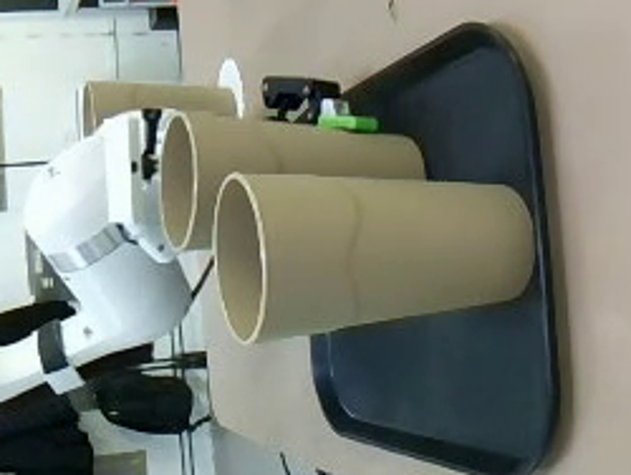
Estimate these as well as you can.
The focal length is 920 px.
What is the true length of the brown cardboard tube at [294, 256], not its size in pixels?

About 173 mm

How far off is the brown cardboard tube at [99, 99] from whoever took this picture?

About 905 mm

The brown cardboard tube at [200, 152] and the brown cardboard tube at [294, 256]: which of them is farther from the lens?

The brown cardboard tube at [200, 152]

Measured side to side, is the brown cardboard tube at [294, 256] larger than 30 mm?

Yes

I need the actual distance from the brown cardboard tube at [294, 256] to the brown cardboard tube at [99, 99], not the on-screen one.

About 561 mm

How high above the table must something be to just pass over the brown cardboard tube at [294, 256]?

About 162 mm

